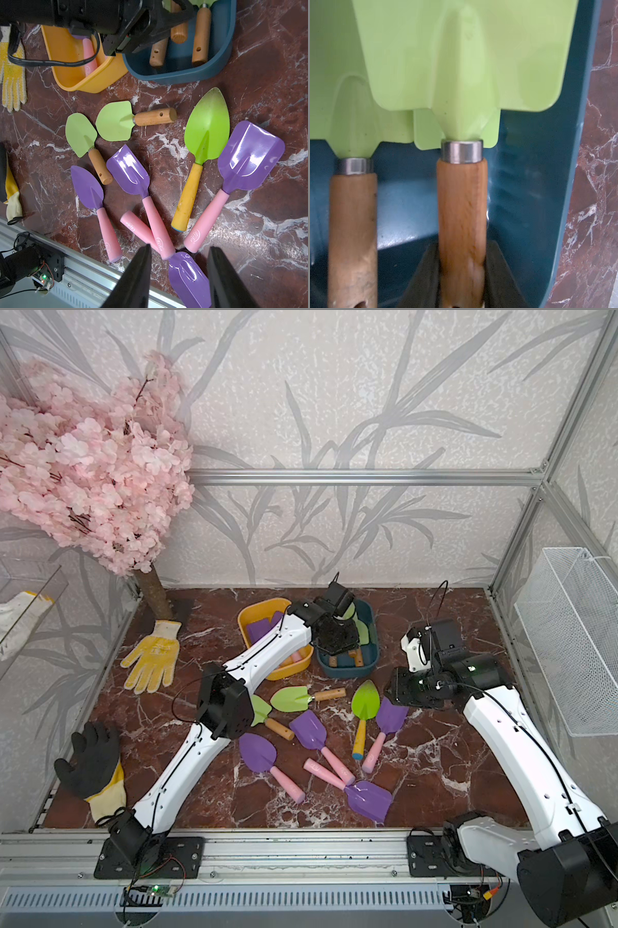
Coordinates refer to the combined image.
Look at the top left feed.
Operator: How far off is the purple blade at 188,283 from the fingertips in each gripper direction?
A. 1.6 cm right, then 22.7 cm down, then 11.2 cm forward
B. 1.6 cm right, then 22.7 cm up, then 11.2 cm forward
Robot: A
